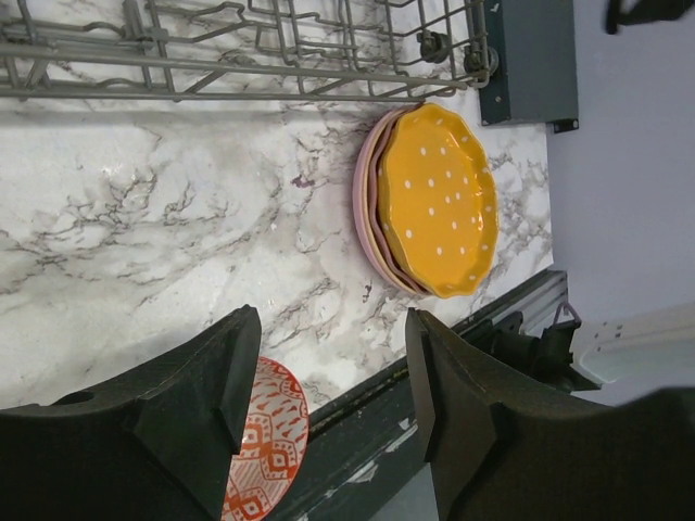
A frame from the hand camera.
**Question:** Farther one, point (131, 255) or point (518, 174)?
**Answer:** point (518, 174)

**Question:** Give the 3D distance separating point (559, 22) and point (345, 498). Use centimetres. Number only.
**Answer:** 75.9

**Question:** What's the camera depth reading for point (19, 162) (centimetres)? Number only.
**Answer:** 23.4

